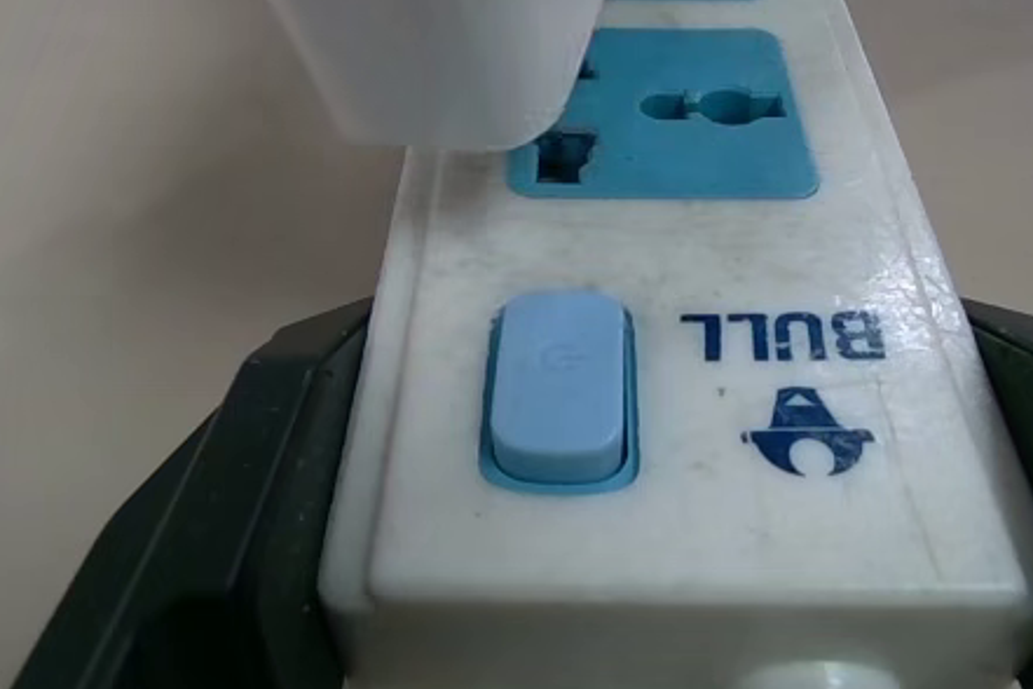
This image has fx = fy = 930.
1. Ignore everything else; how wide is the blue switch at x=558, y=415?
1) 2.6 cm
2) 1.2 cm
2
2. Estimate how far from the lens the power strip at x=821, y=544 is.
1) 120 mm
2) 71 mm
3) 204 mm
2
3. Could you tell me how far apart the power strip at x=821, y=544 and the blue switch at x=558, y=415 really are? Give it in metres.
0.022 m
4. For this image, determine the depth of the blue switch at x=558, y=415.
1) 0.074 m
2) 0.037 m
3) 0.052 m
1
